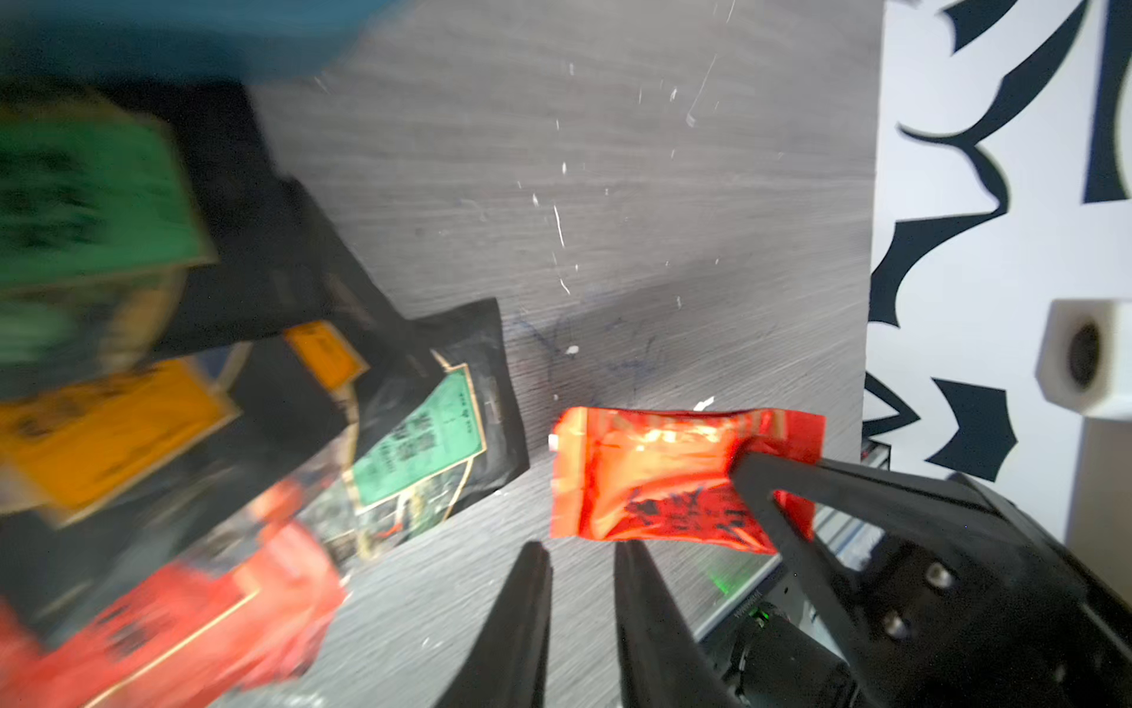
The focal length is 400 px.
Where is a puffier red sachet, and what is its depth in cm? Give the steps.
Location: (642, 465)
Opposite edges: (681, 539), (690, 412)
Apparent size = sqrt((690 - 681)^2 + (539 - 412)^2) = 127 px
Actual size: about 4.7 cm
Depth = focal length * actual size / apparent size = 400 * 4.7 / 127 = 14.8 cm
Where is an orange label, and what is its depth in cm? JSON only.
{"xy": [324, 350], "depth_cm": 12.2}
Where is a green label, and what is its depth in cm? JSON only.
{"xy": [438, 436], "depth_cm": 15.8}
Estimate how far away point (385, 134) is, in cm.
14.1
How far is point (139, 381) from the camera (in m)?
0.097
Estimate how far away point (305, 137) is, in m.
0.128
